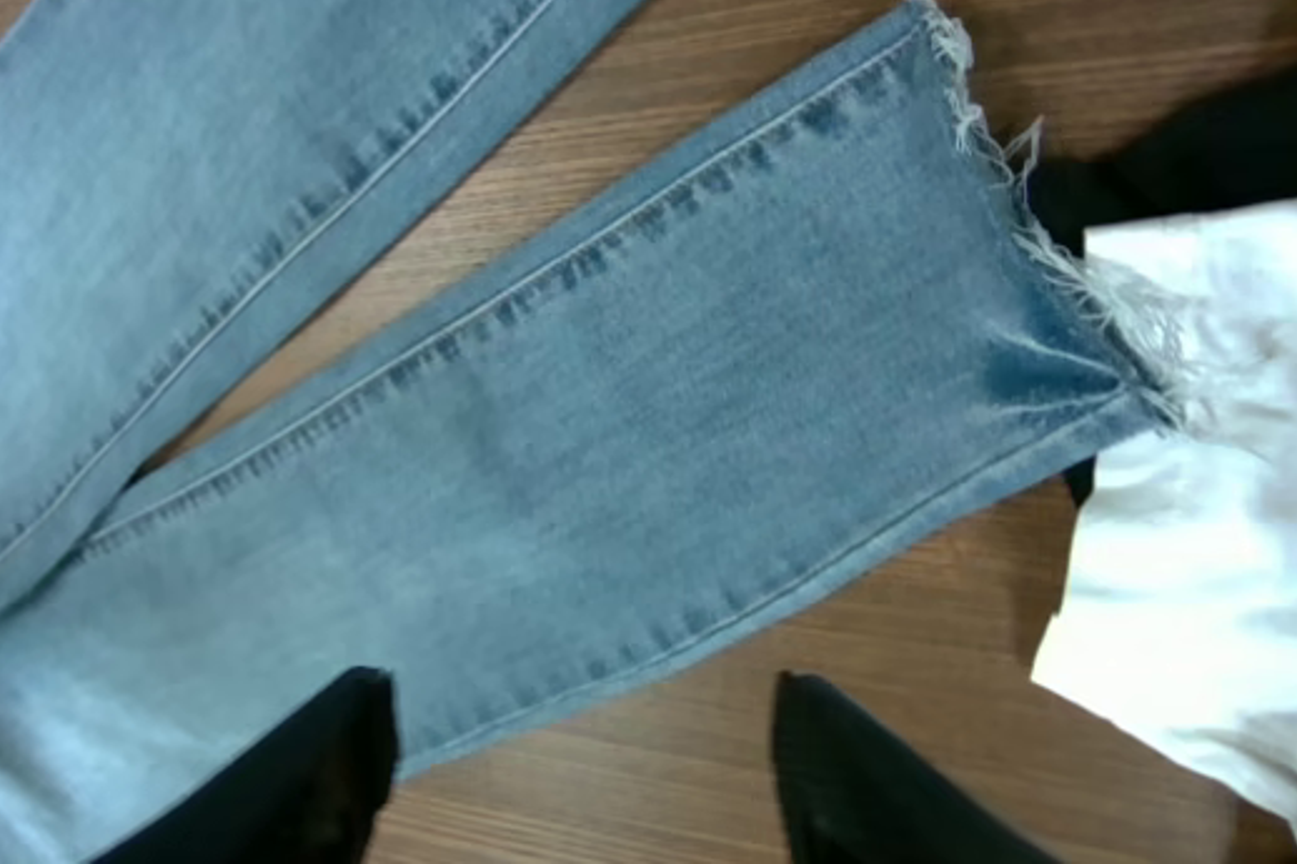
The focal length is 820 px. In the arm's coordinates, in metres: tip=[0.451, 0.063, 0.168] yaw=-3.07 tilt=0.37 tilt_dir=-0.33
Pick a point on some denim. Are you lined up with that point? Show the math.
Denim: at (777, 361)
Spot straight below the gripper: (777, 373)
Gap right in the picture ~ -0.001 m
Gap up in the picture ~ 0.003 m
Picture right, in the arm's axes = (cos(yaw), sin(yaw)) = (cos(-3.07), sin(-3.07)) = (-0.997, -0.072)
Picture up, in the arm's axes = (-sin(yaw), cos(yaw)) = (0.072, -0.997)
Move = gap right * picture right + gap up * picture up = -0.001 * (-0.997, -0.072) + 0.003 * (0.072, -0.997) = (0.001, -0.003) m
New position = tip + move = (0.451, 0.063) + (0.001, -0.003) = (0.452, 0.060) m
Distance to move = sqrt(0.001**2 + (-0.003)**2) = 0.003 m
Lined up (within 0.02 m)? 0.003 < 0.02, so yes
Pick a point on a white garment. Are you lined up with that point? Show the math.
White garment: at (1218, 642)
Spot straight below the gripper: (777, 373)
Gap right in the picture ~ 0.120 m
Gap up in the picture ~ -0.057 m
Picture right, in the arm's axes = (cos(yaw), sin(yaw)) = (cos(-3.07), sin(-3.07)) = (-0.997, -0.072)
Picture up, in the arm's axes = (-sin(yaw), cos(yaw)) = (0.072, -0.997)
Move = gap right * picture right + gap up * picture up = 0.120 * (-0.997, -0.072) + (-0.057) * (0.072, -0.997) = (-0.124, 0.048) m
New position = tip + move = (0.451, 0.063) + (-0.124, 0.048) = (0.327, 0.111) m
Distance to move = sqrt((-0.124)**2 + 0.048**2) = 0.133 m
Lined up (within 0.02 m)? 0.133 >= 0.02, so no
